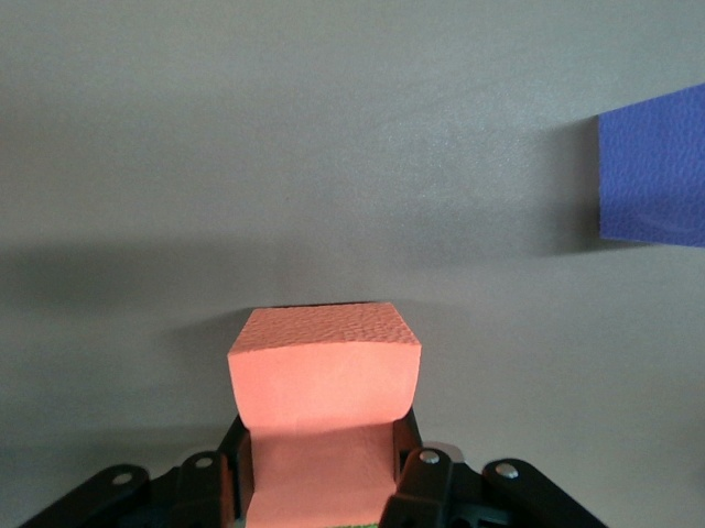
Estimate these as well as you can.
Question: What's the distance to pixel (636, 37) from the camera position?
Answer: It's 20.0 centimeters away.

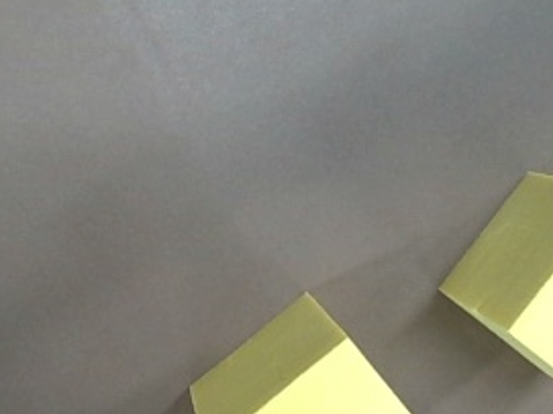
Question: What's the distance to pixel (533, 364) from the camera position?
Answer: It's 33.0 centimeters away.

